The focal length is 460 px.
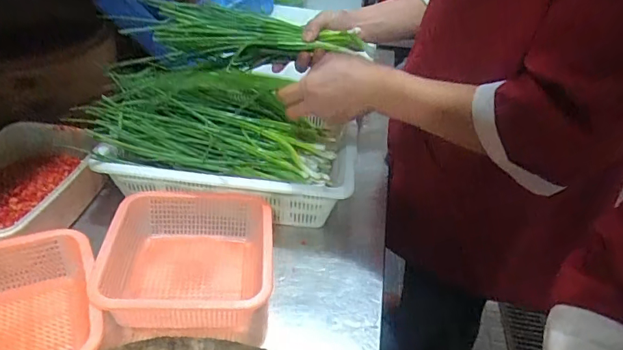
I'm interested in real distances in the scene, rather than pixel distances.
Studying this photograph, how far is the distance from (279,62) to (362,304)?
420 millimetres

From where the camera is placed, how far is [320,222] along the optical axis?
73.3cm

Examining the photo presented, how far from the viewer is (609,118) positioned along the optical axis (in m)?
0.42

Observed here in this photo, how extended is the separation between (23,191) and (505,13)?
775 millimetres

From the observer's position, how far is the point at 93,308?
1.647 feet

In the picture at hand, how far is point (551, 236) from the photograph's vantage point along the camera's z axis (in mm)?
714

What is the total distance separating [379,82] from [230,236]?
0.34 m

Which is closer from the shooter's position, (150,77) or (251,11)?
(251,11)

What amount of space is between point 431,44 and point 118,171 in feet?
1.63

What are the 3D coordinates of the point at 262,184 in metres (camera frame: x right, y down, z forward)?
(-0.072, 0.014, 0.665)

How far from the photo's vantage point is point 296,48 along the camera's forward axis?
0.75m

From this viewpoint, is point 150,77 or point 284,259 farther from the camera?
point 150,77

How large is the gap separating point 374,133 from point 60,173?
599mm

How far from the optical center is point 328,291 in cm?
63.8

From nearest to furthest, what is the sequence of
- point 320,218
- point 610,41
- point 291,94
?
1. point 610,41
2. point 291,94
3. point 320,218

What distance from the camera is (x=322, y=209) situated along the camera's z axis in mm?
709

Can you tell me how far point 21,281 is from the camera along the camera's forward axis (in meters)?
0.60

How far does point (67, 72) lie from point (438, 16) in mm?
657

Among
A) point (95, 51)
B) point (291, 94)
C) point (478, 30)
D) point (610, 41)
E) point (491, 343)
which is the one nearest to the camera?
point (610, 41)

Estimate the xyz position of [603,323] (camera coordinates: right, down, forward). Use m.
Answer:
(0.199, 0.101, 0.311)

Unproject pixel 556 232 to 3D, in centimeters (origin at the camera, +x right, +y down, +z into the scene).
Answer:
(38.0, 8.9, 70.8)

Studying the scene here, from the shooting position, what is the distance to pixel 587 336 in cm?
30.9

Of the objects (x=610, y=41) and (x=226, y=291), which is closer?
(x=610, y=41)
